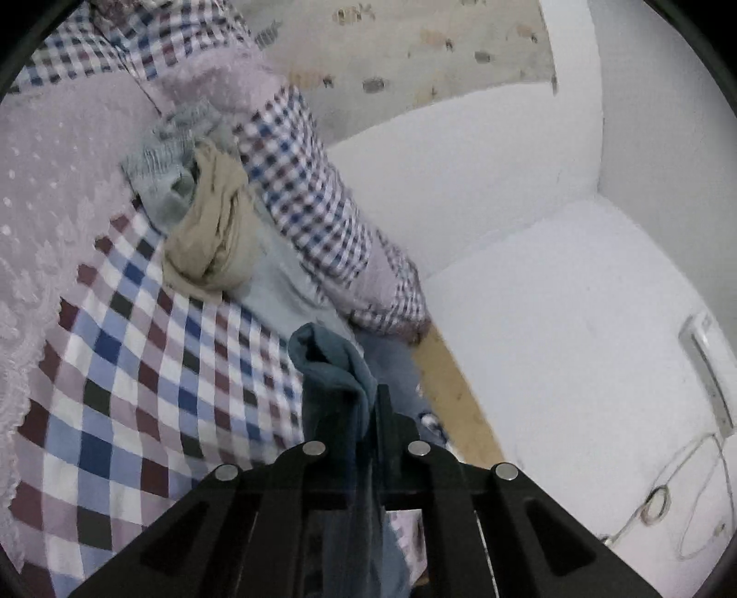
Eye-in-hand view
camera depth of the spot at [318, 229]: 795 mm
dist the spot at [445, 111] to the spot at [430, 119]: 91 mm
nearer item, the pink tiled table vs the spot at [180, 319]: No pink tiled table in this image
the pale wooden bed rail depth: 1349 mm
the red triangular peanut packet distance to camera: Not in the image
